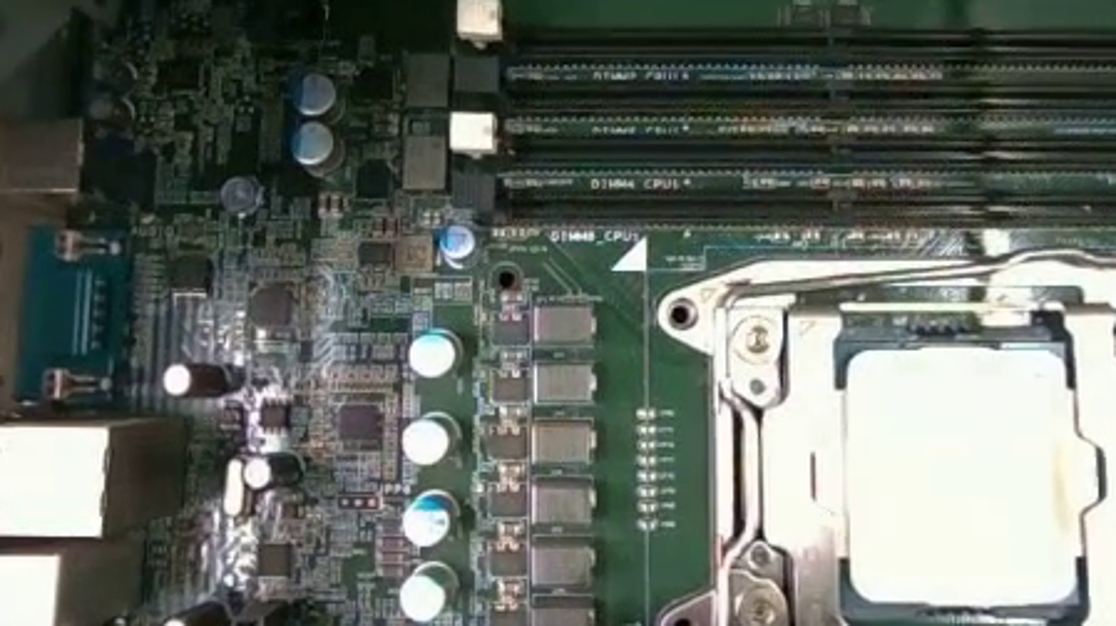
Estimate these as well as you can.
What's the minimum gripper opening that fits around the cpu in mm?
=> 44 mm
Depth reading at the cpu in mm?
=> 168 mm
